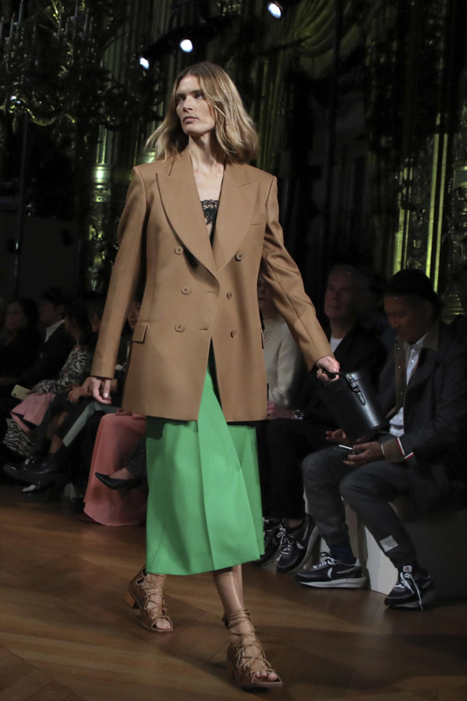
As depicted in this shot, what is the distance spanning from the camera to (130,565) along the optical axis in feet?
12.1

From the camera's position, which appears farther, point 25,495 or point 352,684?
point 25,495

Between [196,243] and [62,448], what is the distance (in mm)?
3031

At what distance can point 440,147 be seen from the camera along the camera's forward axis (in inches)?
241

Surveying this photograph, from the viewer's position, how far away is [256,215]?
2.49 m

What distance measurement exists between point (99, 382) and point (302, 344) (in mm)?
548

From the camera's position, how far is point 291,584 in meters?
3.60

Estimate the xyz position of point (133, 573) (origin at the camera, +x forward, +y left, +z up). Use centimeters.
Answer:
(352, 38, -84)

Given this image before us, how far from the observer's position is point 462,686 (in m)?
2.42

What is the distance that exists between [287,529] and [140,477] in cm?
85

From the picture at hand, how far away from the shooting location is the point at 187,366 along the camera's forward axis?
2.38 meters

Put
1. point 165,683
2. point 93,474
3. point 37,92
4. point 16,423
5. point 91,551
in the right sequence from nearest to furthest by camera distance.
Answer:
point 165,683, point 91,551, point 93,474, point 16,423, point 37,92

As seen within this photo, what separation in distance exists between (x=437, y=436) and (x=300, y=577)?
2.47 ft

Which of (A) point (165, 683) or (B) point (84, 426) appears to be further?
(B) point (84, 426)

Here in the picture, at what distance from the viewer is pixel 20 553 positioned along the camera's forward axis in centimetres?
374

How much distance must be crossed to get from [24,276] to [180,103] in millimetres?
7078

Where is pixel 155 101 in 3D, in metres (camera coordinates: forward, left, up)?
(8.26, 0.68, 2.18)

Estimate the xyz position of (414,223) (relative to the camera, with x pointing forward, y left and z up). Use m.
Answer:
(6.28, -1.21, 0.84)

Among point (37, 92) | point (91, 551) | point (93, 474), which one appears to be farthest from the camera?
point (37, 92)

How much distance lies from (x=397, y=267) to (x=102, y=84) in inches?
118

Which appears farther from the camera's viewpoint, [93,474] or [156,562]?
[93,474]

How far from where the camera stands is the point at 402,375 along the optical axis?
365 cm

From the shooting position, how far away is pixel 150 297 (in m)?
2.44
